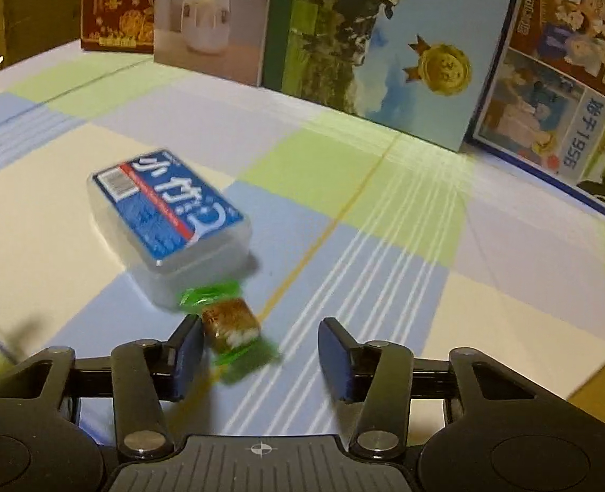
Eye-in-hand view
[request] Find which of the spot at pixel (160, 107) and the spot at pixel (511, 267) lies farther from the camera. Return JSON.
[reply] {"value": "spot at pixel (160, 107)"}
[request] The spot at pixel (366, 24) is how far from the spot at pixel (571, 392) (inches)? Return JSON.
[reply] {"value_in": 12}
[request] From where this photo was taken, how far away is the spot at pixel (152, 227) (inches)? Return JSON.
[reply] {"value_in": 6}
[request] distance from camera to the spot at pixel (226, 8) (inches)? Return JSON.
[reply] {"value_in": 13}
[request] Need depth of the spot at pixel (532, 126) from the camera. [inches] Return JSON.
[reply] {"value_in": 13}
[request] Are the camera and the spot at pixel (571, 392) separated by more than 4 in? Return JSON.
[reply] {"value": true}
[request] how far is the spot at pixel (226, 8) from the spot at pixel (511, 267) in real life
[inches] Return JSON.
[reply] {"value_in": 13}
